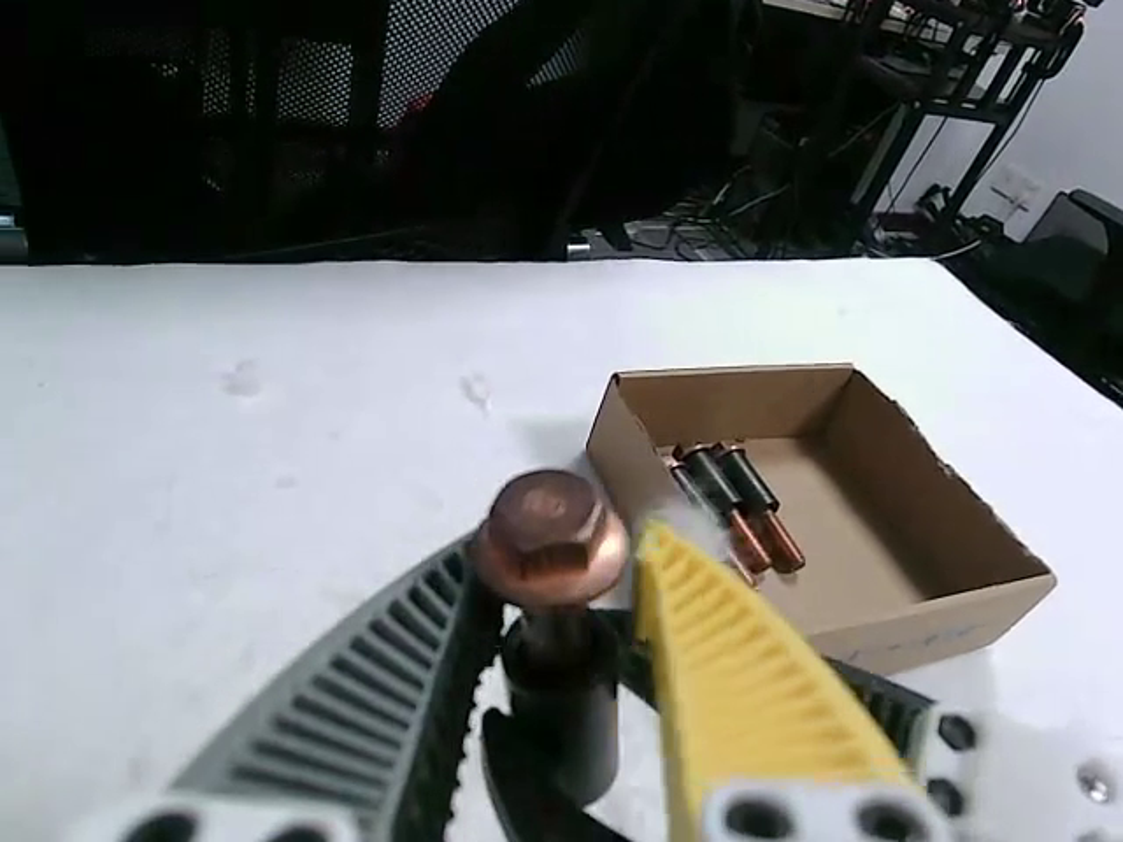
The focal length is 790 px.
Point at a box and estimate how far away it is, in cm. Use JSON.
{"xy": [915, 577], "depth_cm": 38.3}
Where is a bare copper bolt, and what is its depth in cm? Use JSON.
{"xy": [551, 542], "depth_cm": 10.3}
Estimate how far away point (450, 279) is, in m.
0.474
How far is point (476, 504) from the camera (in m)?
0.348
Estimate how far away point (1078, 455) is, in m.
0.510
